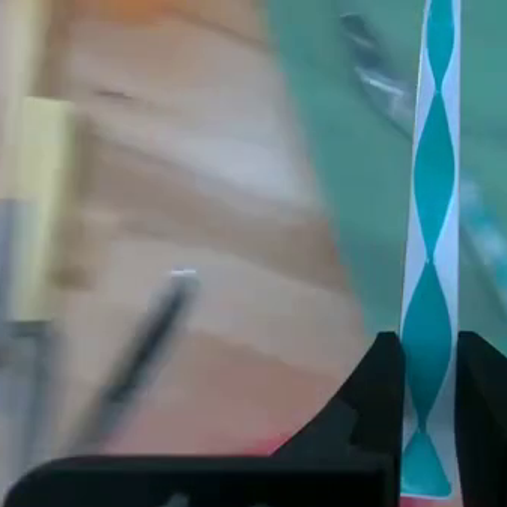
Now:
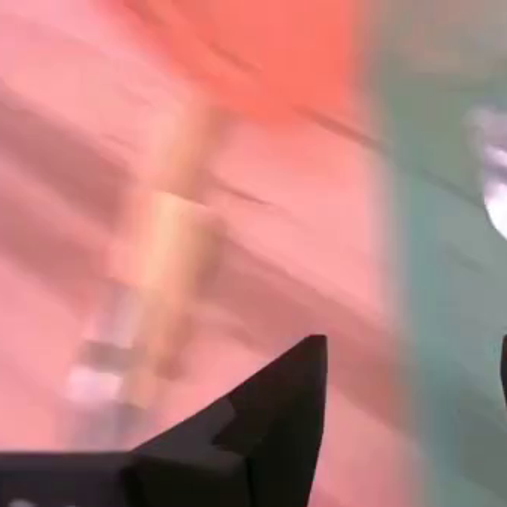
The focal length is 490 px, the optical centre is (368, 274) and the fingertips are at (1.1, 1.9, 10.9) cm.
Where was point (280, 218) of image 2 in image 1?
[155, 113]
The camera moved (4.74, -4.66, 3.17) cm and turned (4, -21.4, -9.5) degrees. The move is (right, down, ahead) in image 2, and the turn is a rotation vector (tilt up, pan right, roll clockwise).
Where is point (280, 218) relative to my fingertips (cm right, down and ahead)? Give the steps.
Same point in image 1: (155, 113)
Lens distortion: small
With the camera's turn undone = (155, 113) rotated by (-4, 21.4, 9.5) degrees = (375, 145)
Shift in x = 375 - 280 = 95 px
Pixels from centre = 375 - 368 = 7 px
Depth = (focal length × move right - pixels from centre × move ahead) / shift = (490 × 4.74 - 7 × 3.17) / 95 = (2322.6 - 22.19) / 95 = 2300.41 / 95 = 24.2 cm
Right of the camera = (x - centre x) × depth / focal length = (280 - 368) × 24.2 / 490 = -4.3 cm
Down from the camera = (y - centre y) × depth / focal length = (218 - 274) × 24.2 / 490 = -2.8 cm
From the fingertips = (right, down, depth) - fingertips = (-4.3, -2.8, 24.2) - (1.1, 1.9, 10.9) = (-5.4, -4.7, 13.3) cm
If I closed now, would that point be between the fingertips? no
